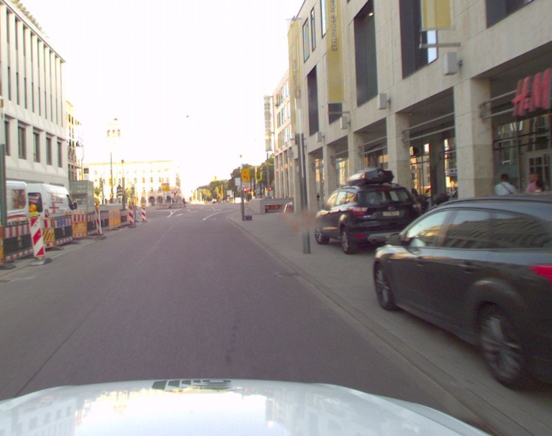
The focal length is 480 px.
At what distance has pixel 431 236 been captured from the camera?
216 inches

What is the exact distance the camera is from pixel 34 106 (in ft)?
95.9

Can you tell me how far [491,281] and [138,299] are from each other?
5.07 meters

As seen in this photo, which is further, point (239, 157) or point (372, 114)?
point (239, 157)

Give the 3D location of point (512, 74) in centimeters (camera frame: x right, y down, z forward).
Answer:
(569, -357, 1324)

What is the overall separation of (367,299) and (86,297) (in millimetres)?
4381

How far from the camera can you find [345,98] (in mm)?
24070

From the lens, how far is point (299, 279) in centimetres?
954

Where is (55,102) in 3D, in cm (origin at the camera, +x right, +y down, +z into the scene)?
(-1639, -843, 3303)

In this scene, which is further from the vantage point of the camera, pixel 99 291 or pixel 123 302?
pixel 99 291

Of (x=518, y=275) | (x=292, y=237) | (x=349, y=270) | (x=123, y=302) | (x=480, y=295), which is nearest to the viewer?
(x=518, y=275)

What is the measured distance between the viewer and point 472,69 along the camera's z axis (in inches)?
528

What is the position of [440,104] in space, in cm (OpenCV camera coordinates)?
(517, -371, 1704)

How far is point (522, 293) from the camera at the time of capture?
3.98 m

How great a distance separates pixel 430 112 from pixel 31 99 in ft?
76.1

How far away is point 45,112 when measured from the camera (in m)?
30.7

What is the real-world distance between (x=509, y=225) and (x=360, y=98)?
62.4 ft

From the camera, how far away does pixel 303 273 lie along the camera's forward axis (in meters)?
10.2

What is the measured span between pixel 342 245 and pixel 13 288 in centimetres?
799

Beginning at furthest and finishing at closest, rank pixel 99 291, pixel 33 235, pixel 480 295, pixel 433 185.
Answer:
1. pixel 433 185
2. pixel 33 235
3. pixel 99 291
4. pixel 480 295

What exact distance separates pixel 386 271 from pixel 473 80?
8.69 m

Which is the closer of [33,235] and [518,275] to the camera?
[518,275]

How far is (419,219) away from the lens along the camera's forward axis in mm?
5971
